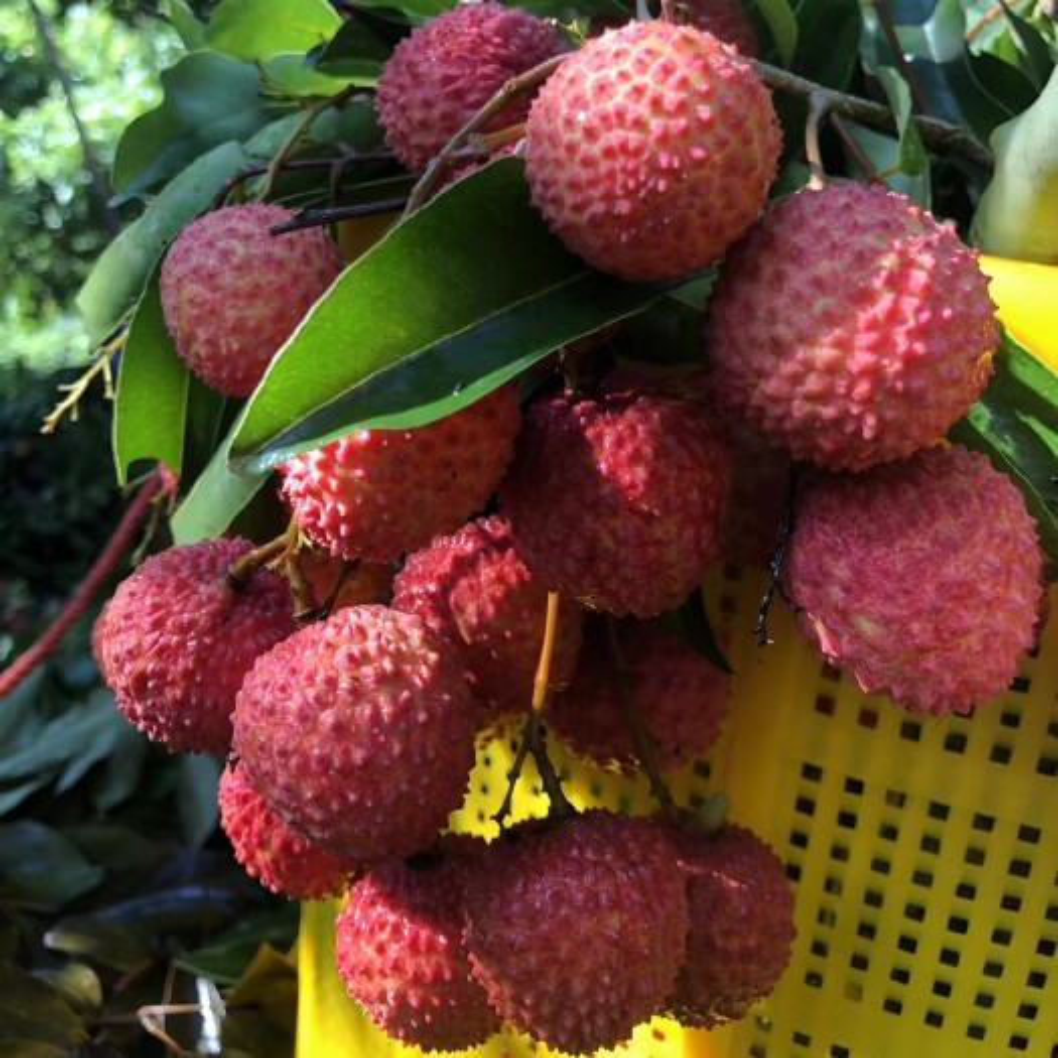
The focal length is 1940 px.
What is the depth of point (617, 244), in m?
0.235
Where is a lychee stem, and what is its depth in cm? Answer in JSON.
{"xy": [875, 113], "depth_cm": 27.6}
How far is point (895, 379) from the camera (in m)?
0.229
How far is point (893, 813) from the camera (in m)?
0.280
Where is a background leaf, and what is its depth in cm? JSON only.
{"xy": [150, 391], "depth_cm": 30.6}
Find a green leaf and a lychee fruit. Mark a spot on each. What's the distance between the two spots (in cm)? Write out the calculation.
Green leaf: at (438, 325), depth: about 23.8 cm
Lychee fruit: at (851, 327), depth: about 23.0 cm
Difference in the image plane: about 4.9 cm
Depth difference = 23.8 - 23.0 = 0.8 cm
Distance = sqrt(difference in the image plane^2 + depth difference^2) = sqrt(4.9^2 + 0.8^2) = 5.0 cm
